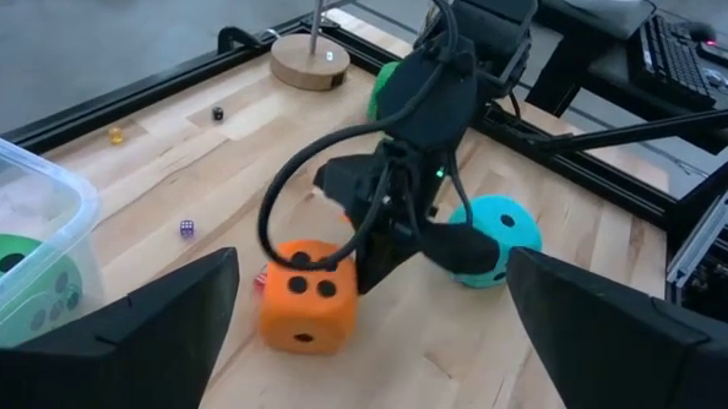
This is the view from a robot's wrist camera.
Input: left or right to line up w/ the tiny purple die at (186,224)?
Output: Left
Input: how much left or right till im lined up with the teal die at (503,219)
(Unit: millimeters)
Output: 171 millimetres to the right
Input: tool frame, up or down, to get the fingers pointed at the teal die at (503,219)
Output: Down
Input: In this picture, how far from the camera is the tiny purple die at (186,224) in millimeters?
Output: About 434 millimetres
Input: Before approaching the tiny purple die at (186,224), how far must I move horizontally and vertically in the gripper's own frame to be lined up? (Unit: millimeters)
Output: 178 millimetres to the left and 126 millimetres down
